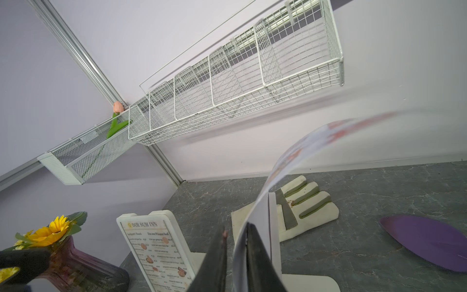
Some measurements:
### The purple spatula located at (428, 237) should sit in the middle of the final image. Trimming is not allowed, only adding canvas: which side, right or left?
right

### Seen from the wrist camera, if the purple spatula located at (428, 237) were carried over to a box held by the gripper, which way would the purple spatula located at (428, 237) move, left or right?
left

